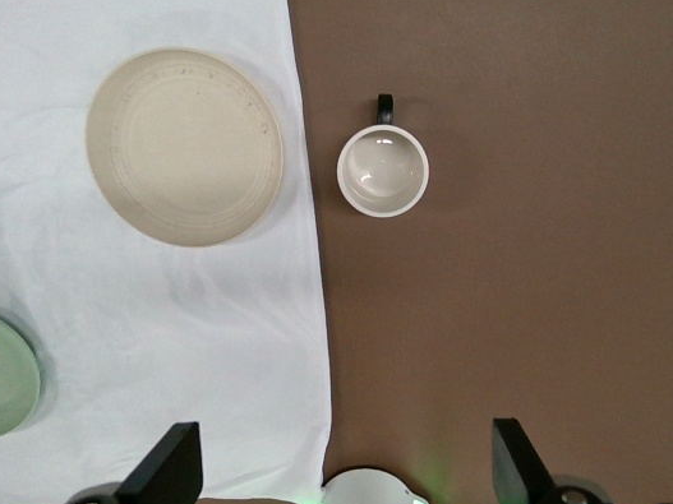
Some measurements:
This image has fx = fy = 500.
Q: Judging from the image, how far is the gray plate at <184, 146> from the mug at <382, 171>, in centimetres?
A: 23.9 centimetres.
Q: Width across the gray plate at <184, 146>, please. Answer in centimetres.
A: 23.0 centimetres.
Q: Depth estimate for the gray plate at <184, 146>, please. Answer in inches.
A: 23.2 inches.
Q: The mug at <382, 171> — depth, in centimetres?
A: 59.6 centimetres.
